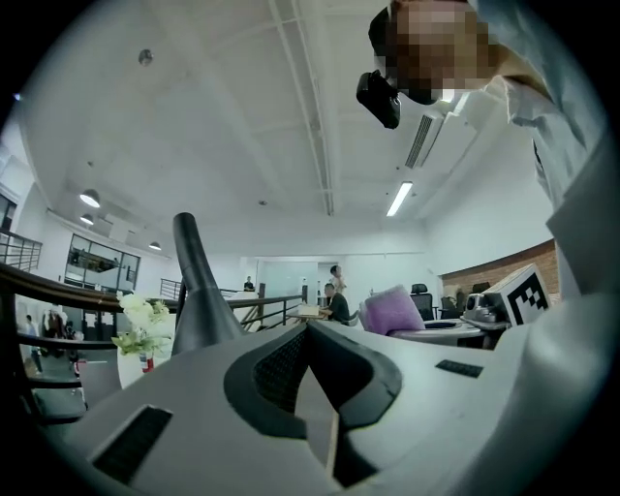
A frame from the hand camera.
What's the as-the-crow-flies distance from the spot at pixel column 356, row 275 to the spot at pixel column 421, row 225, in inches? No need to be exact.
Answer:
100 inches
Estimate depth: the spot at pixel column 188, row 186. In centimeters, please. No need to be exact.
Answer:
288 centimeters
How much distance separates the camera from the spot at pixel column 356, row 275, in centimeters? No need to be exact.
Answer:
380 centimeters
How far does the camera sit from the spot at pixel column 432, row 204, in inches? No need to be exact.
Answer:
122 inches
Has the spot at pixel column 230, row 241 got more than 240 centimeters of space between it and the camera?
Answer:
yep
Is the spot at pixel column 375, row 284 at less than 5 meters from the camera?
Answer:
yep
